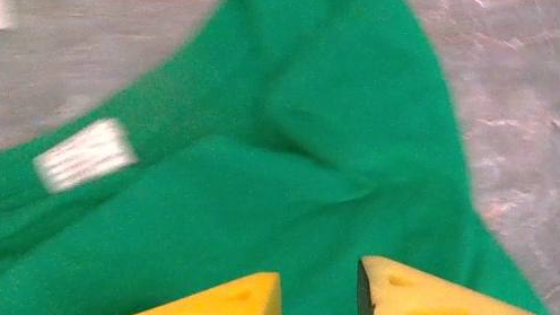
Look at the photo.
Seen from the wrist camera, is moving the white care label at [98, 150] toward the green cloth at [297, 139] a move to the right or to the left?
Right
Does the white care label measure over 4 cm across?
No
